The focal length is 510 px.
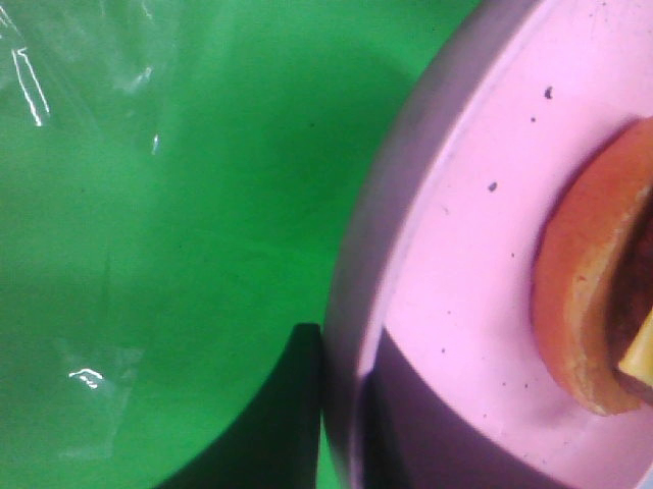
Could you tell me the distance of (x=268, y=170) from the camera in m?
0.250

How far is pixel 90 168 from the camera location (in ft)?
0.661

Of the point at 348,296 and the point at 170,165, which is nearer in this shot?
the point at 348,296

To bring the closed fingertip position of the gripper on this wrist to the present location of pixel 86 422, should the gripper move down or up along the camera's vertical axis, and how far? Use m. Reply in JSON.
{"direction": "down", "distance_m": 0.056}

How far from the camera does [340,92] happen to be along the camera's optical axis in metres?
0.261

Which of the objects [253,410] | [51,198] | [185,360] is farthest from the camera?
[185,360]

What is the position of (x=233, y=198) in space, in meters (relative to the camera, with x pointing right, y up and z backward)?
(-0.045, 0.013, -0.243)

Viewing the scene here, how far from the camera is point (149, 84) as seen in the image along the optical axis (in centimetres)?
20.5

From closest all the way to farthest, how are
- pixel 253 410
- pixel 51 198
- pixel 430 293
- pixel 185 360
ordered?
pixel 253 410
pixel 430 293
pixel 51 198
pixel 185 360

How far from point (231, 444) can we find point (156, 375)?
7.57 inches

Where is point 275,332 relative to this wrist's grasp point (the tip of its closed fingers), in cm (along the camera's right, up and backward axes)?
(-2.8, -2.7, -16.0)

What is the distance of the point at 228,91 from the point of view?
22.4cm

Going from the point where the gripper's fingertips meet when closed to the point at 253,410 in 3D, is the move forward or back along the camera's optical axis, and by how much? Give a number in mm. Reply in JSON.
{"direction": "back", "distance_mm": 41}

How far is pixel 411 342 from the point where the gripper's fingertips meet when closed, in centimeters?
2.2

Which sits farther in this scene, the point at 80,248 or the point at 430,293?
the point at 80,248

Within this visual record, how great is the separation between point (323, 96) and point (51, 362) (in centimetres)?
17.0

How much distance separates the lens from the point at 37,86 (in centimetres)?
18.2

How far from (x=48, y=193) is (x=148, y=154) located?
4.0 centimetres

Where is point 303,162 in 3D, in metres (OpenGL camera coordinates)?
(-0.012, 0.033, -0.261)

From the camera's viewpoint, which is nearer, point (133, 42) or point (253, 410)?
point (253, 410)

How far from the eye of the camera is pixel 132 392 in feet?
0.783

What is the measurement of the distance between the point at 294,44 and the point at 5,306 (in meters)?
0.162

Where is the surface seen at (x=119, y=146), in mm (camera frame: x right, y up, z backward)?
(-83, 32, -206)

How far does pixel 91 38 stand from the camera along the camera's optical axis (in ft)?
0.616

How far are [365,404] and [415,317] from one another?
4.6 centimetres

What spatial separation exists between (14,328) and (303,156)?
0.145 metres

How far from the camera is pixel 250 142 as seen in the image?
23.9 centimetres
